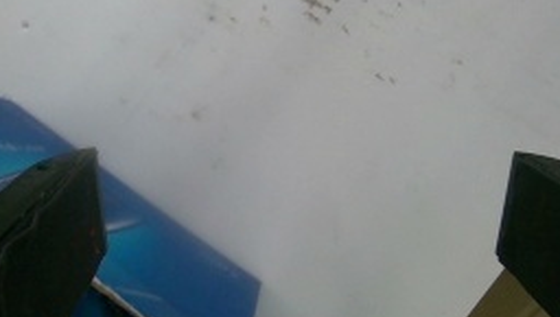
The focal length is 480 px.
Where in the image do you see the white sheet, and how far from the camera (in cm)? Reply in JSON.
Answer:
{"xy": [337, 97], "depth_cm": 36.5}

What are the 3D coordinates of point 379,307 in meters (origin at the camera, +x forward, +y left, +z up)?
(0.369, -0.075, -0.113)

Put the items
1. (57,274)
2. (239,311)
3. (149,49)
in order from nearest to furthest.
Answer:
(57,274), (239,311), (149,49)

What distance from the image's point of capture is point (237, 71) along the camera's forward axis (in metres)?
0.365

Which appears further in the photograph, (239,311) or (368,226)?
(368,226)

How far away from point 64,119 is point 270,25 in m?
0.178

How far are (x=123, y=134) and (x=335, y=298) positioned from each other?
207 mm

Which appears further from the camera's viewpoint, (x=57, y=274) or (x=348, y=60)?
(x=348, y=60)

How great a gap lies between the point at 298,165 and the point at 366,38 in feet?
0.362

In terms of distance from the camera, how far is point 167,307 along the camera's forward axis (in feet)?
0.744

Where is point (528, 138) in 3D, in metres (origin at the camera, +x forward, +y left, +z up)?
(0.368, -0.187, 0.015)

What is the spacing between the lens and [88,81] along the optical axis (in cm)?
36.5

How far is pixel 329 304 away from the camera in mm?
369

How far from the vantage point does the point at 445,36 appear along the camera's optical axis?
36.6cm

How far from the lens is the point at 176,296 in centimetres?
24.7

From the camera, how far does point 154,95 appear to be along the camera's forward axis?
1.197ft

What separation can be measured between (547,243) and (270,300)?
0.991 feet

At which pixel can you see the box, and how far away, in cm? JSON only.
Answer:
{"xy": [149, 261], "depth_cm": 26.6}

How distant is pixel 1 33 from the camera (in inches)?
14.34
